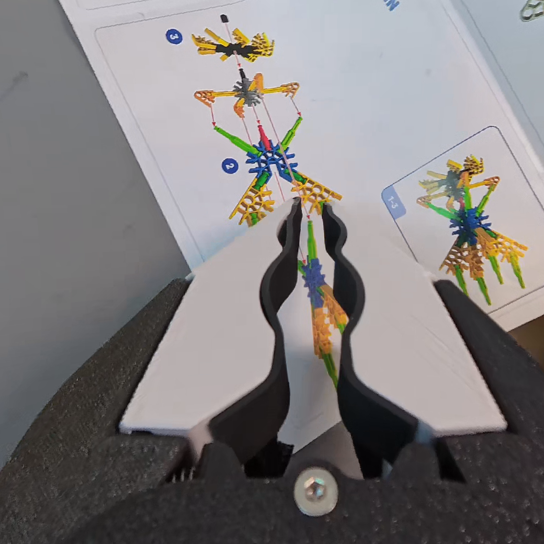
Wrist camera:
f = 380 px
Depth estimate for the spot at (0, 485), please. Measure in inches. 2.5 in
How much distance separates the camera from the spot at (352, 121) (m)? 0.159 m
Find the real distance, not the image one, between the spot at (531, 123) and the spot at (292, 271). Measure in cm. 10.7 cm
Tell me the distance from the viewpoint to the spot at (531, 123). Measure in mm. 128 mm
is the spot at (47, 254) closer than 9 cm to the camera No
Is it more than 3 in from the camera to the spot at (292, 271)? Yes
